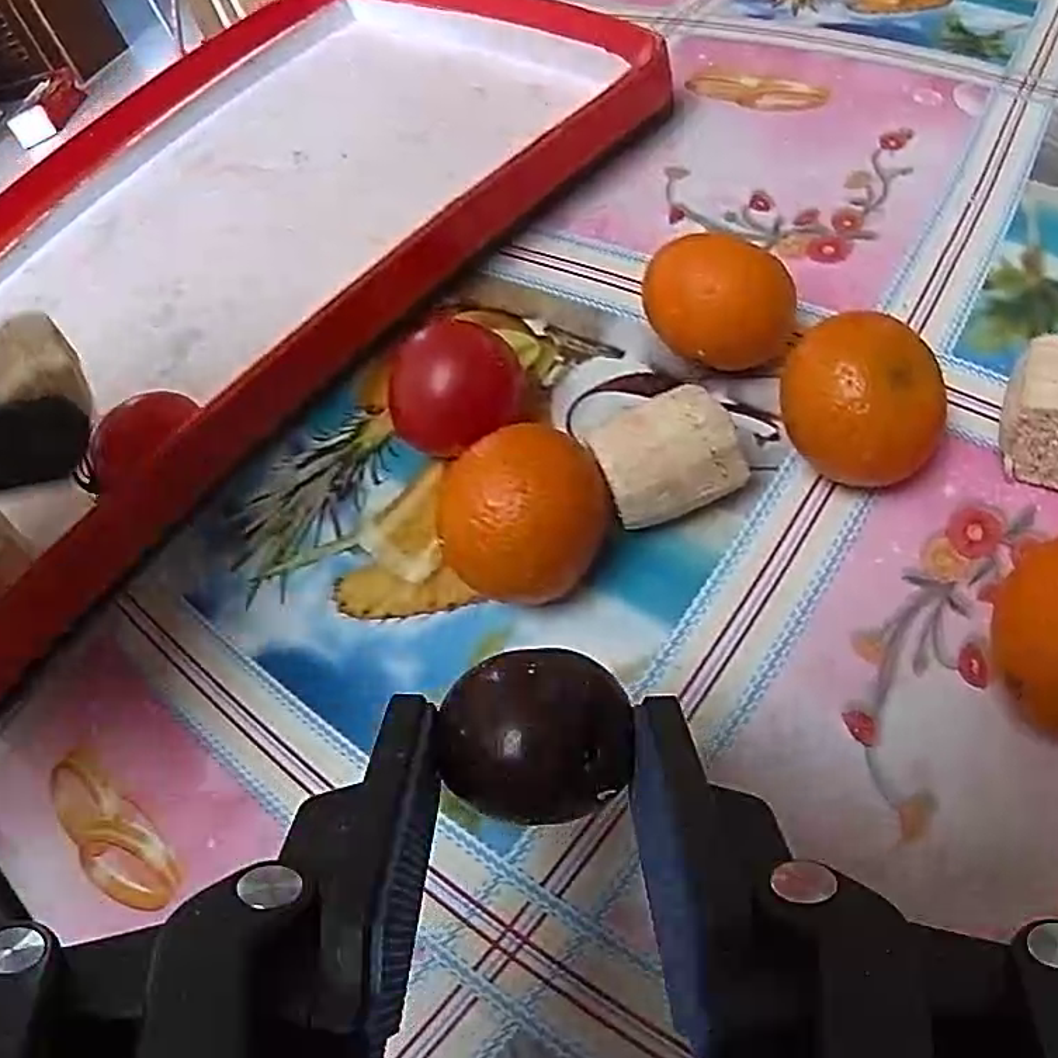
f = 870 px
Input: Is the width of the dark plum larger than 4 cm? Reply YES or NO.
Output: NO
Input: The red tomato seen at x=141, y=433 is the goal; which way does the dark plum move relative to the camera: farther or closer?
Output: farther
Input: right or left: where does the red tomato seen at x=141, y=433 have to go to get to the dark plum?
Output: right
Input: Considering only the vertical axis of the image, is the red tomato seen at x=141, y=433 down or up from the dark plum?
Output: up
